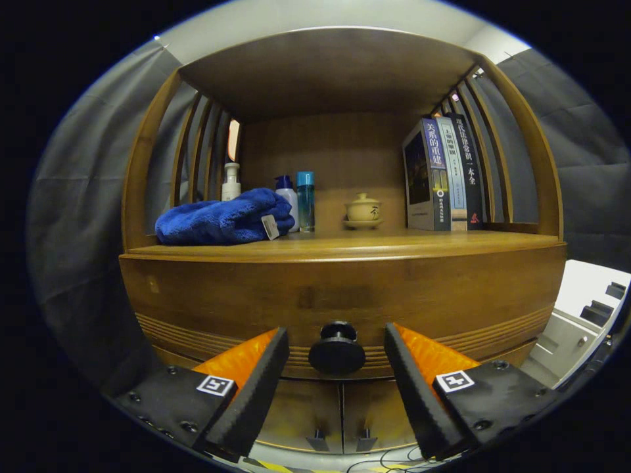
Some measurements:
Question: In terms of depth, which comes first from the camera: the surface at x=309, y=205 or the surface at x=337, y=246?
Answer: the surface at x=337, y=246

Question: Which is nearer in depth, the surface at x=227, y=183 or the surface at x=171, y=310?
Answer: the surface at x=171, y=310

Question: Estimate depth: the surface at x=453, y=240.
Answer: 196 millimeters

